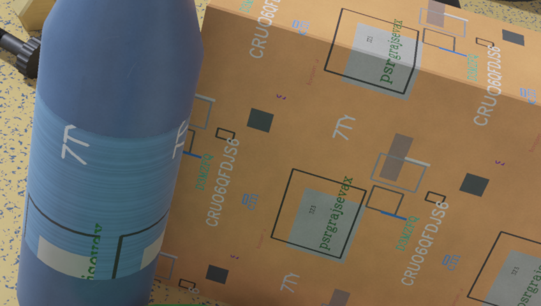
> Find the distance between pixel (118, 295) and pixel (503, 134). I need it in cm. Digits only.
17.2
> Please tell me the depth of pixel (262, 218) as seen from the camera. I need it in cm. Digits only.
42.0
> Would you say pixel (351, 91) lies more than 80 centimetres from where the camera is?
No.
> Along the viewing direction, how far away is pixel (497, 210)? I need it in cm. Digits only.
39.5
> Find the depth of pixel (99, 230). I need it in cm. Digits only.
37.7
